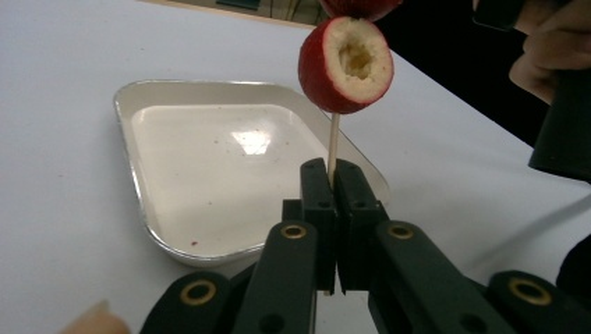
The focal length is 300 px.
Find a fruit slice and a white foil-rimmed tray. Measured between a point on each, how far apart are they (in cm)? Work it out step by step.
Fruit slice: pixel (346, 66), depth ≈ 8.3 cm
White foil-rimmed tray: pixel (222, 137), depth ≈ 21.4 cm
Difference in the image plane ≈ 6.6 cm
Depth difference = 21.4 - 8.3 = 13.1 cm
Distance = √(difference in the image plane² + depth difference²) = √(6.6² + 13.1²) = 14.7 cm
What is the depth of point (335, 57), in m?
0.079
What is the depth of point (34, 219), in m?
0.134
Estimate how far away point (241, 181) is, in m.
0.187
